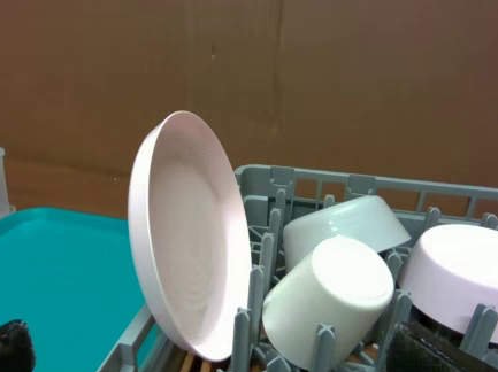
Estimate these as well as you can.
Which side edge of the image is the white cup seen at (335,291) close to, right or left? right
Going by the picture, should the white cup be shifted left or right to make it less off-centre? left
